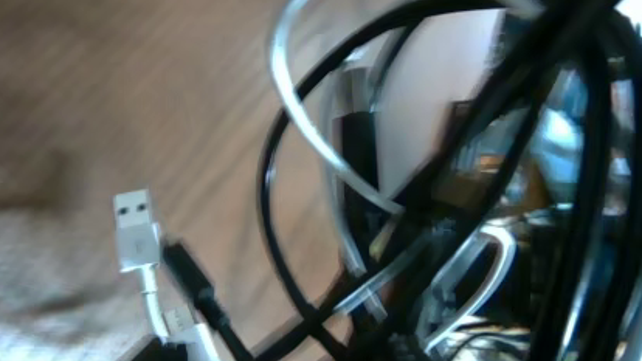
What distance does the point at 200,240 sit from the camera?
0.742ft

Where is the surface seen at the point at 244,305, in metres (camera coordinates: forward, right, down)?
(0.255, -0.039, 0.063)

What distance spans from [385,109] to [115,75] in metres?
0.249

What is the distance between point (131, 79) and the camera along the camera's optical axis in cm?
18.9

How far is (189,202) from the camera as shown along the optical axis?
0.720ft

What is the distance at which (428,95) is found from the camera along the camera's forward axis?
1.598ft

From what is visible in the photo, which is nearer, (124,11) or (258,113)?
(124,11)

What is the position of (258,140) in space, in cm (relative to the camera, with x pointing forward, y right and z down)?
(26.1, -3.3, -2.1)

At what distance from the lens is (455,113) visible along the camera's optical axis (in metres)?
0.560

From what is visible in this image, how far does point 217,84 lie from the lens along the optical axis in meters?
0.233

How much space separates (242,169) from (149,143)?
0.196 feet

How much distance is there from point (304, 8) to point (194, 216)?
0.145m

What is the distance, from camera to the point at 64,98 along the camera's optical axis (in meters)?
0.166

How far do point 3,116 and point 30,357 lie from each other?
7.8 centimetres

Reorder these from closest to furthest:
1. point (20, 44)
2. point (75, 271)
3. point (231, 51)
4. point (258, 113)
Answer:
point (20, 44), point (75, 271), point (231, 51), point (258, 113)

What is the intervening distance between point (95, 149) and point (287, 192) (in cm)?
12.6

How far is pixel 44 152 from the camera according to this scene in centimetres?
16.0

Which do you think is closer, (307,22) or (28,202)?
(28,202)

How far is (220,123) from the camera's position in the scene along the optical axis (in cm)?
23.5

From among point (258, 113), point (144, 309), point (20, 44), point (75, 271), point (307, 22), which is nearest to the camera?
point (20, 44)

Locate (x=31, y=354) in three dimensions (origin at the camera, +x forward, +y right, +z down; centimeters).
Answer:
(15.9, -9.5, 5.7)

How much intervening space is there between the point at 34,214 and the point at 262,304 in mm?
137
